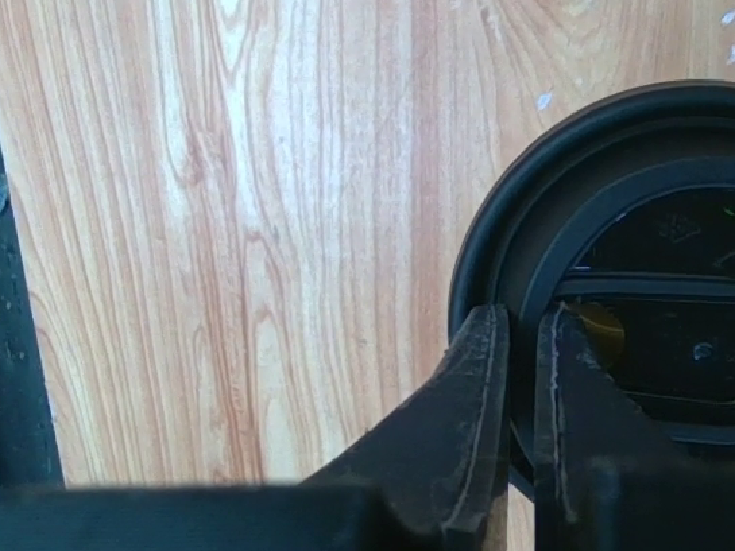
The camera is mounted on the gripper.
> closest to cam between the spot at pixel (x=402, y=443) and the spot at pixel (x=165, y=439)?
spot at pixel (x=402, y=443)
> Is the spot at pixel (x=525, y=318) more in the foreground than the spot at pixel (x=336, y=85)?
Yes
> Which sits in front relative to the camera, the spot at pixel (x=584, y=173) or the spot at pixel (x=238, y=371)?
spot at pixel (x=584, y=173)
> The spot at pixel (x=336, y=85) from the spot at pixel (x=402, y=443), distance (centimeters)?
17.3
